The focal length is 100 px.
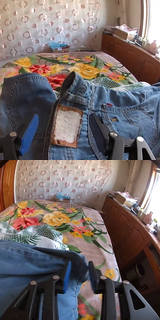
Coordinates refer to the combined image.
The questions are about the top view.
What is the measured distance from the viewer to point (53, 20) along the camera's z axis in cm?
148.3

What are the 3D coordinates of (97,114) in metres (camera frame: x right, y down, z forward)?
(0.039, 0.070, 0.192)

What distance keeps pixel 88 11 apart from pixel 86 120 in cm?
201.0

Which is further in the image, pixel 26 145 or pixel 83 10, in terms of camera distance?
pixel 83 10

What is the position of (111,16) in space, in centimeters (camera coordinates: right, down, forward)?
(74.9, -141.4, 176.7)

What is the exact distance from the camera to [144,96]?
0.263 m

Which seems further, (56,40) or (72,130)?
(56,40)

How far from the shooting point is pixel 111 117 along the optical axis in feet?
0.645

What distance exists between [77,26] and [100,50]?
74.7cm

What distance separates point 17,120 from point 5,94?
0.068 m

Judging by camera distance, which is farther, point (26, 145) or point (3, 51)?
point (3, 51)

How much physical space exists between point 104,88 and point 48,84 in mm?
137

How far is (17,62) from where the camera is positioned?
87.9cm

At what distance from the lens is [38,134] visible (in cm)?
13.2

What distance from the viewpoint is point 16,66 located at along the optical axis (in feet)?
2.682

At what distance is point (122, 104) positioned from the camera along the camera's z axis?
23.5 centimetres

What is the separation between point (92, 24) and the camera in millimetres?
1739
